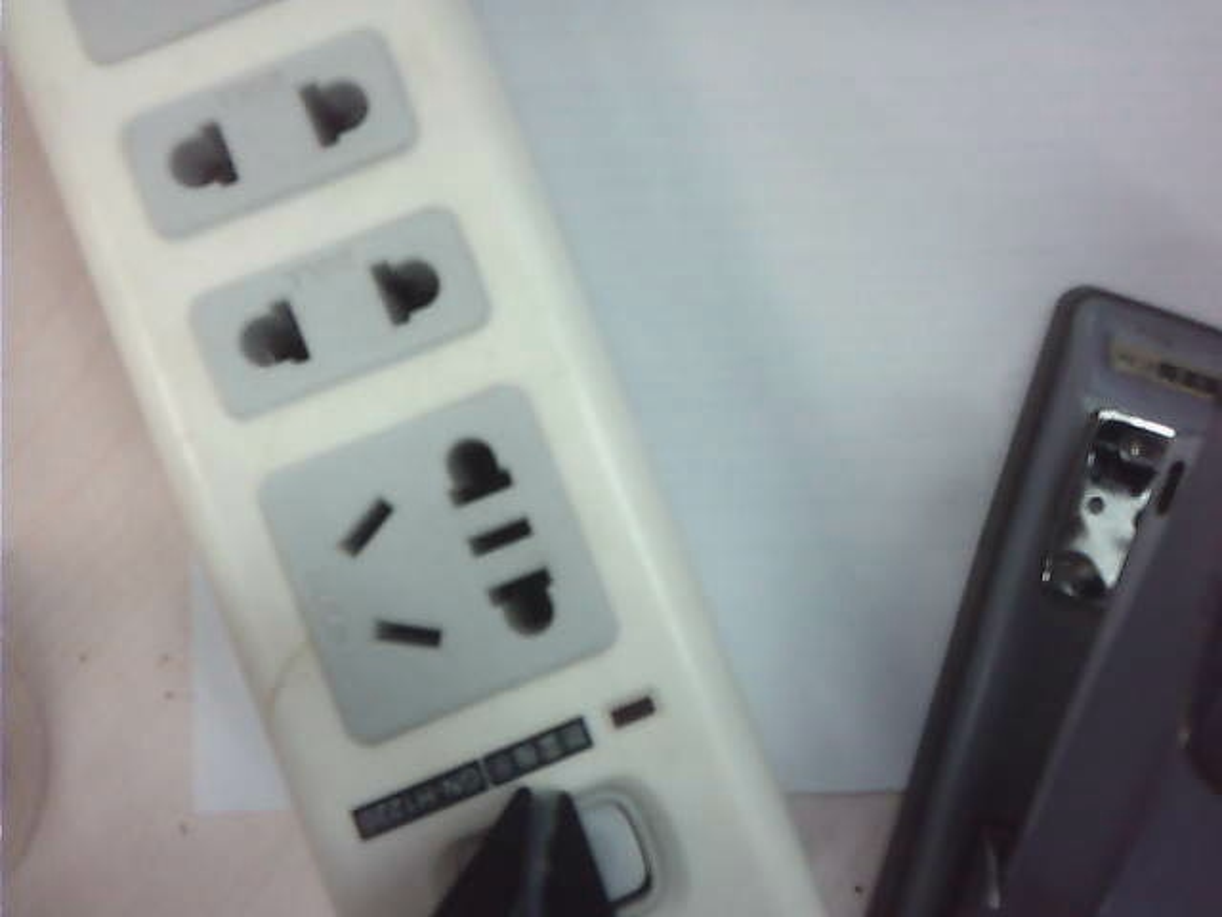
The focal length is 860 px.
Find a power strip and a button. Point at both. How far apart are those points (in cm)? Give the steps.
Power strip: at (319, 239), depth ≈ 10.4 cm
Button: at (617, 849), depth ≈ 10.3 cm
Difference across the image ≈ 8.1 cm
Depth difference = 10.4 − 10.3 = 0.1 cm
Distance = √(difference across the image² + depth difference²) = √(8.1² + 0.1²) = 8.1 cm
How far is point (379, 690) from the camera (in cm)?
10.3
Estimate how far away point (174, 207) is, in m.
0.103
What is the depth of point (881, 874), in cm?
13.5
